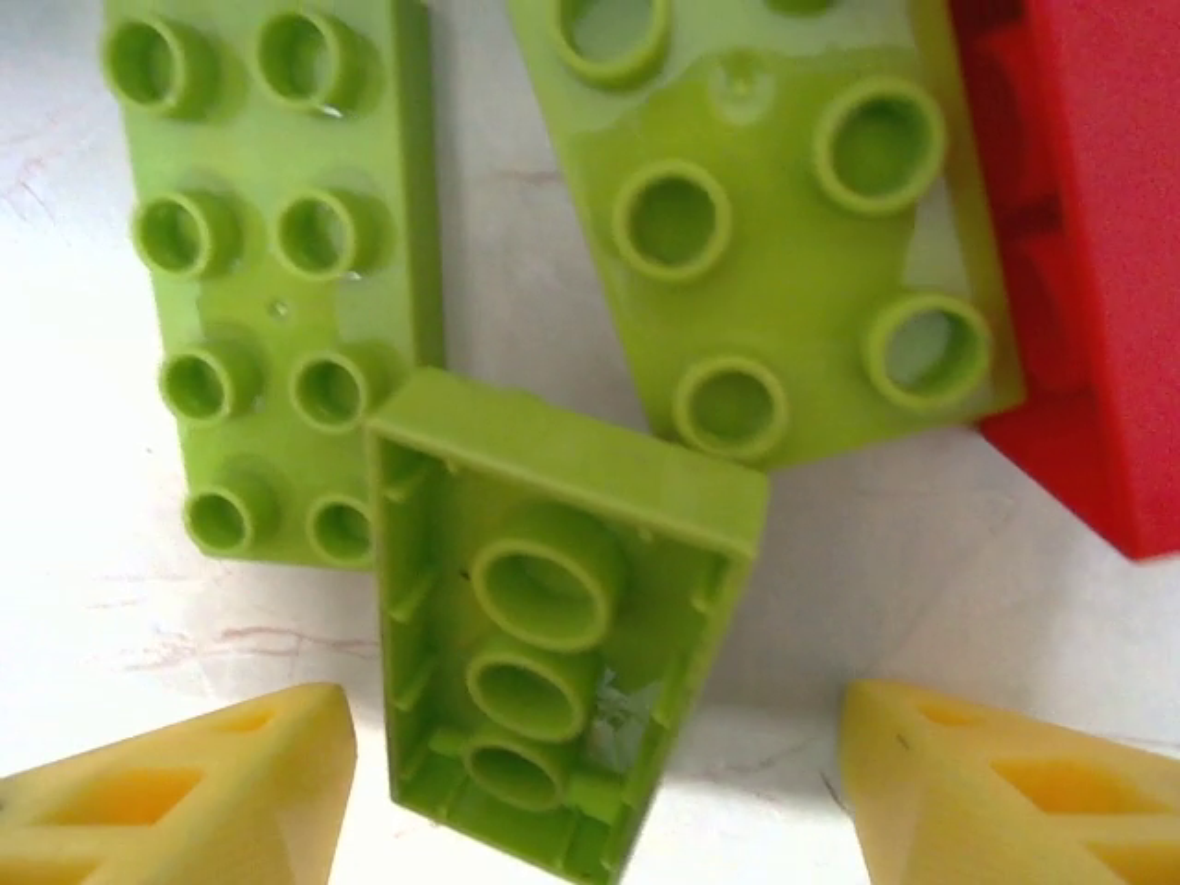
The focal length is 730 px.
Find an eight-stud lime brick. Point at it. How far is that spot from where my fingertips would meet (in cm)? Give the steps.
Where the fingertips would meet: pixel (593, 718), depth ≈ 9.3 cm
Eight-stud lime brick: pixel (279, 277), depth ≈ 7.8 cm
Ahead = object depth - fingertip depth = 7.8 - 9.3 = -1.5 cm
Right of the fingertips ≈ -3.4 cm
Down from the fingertips ≈ -5.3 cm
Distance = √(ahead² + right² + down²) = √((-1.5)² + (-3.4)² + (-5.3)²) = 6.5 cm
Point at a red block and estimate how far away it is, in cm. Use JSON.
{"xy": [1088, 259], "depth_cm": 4.6}
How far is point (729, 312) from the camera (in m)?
0.061
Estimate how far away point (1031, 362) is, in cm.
5.8
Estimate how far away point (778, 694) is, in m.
0.093
